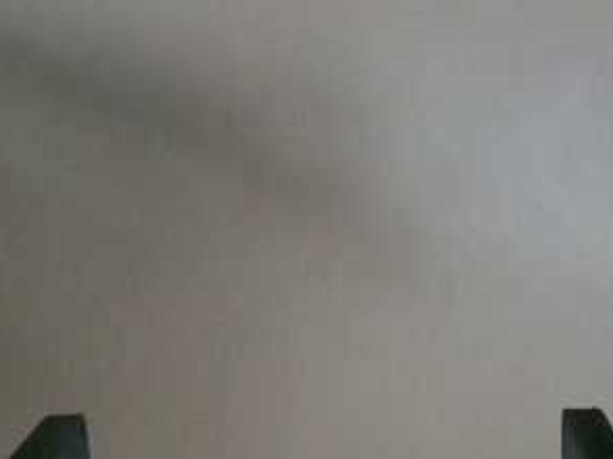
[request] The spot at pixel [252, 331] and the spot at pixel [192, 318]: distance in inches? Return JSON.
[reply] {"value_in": 1.3}
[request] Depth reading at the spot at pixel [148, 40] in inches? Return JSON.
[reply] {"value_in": 16.9}
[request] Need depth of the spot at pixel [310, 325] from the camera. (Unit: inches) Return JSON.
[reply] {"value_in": 17.7}
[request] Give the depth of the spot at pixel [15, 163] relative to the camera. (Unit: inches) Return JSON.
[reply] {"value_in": 17.7}
